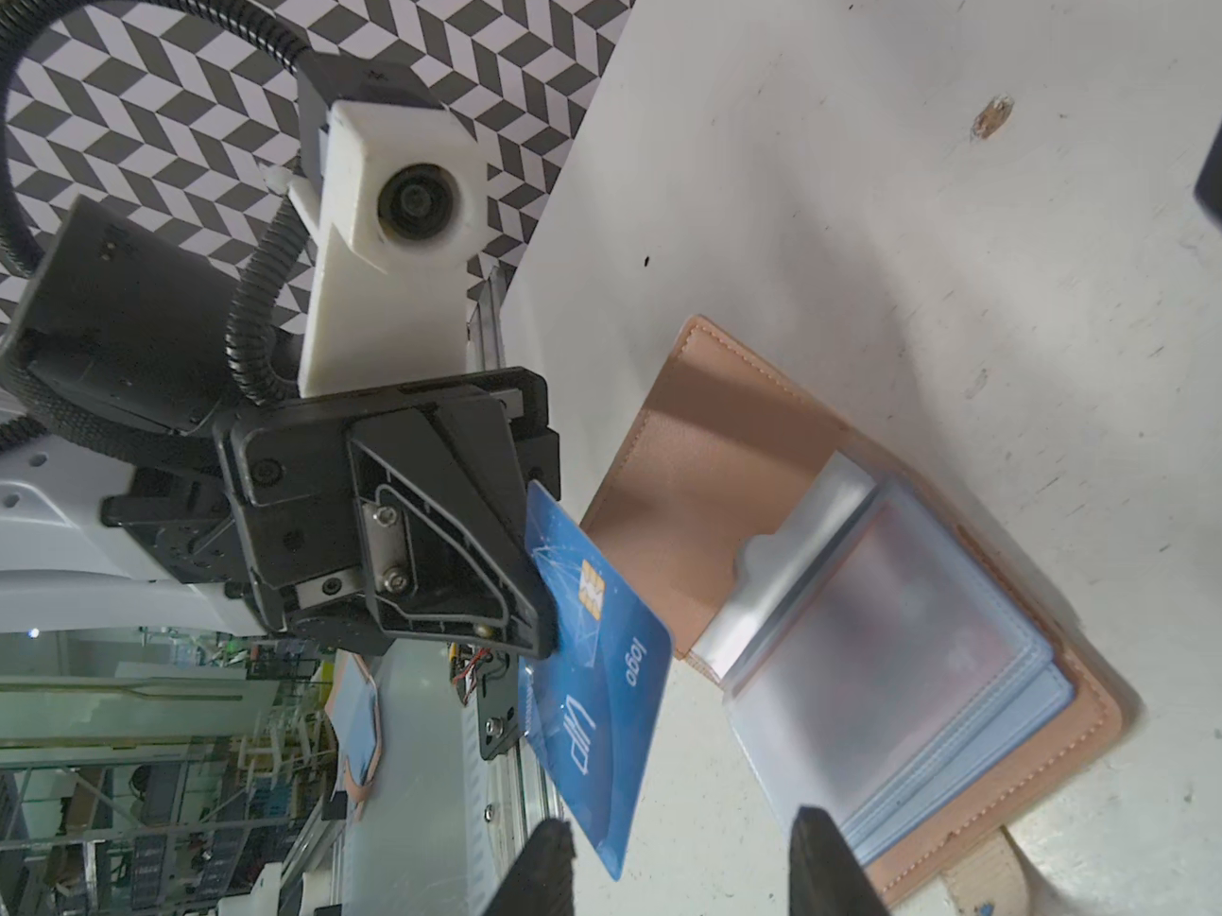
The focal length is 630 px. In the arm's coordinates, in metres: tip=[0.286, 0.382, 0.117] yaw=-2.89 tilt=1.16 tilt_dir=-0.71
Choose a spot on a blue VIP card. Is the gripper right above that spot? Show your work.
Blue VIP card: pixel (596, 684)
Where the gripper would land: (960, 817)
Error right in the picture ≈ -0.026 m
Error up in the picture ≈ 0.024 m
Picture right, in the arm's axes = (cos(yaw), sin(yaw)) = (cos(-2.89), sin(-2.89)) = (-0.969, -0.249)
Picture up, in the arm's axes = (-sin(yaw), cos(yaw)) = (0.249, -0.969)
Move = error right × picture right + error up × picture up = -0.026 × (-0.969, -0.249) + 0.024 × (0.249, -0.969) = (0.031, -0.017) m
New position = tip + move = (0.286, 0.382) + (0.031, -0.017) = (0.317, 0.365) m
Distance to move = √(0.031² + (-0.017)²) = 0.035 m
Lined up (within 0.02 m)? 0.035 ≥ 0.02, so no
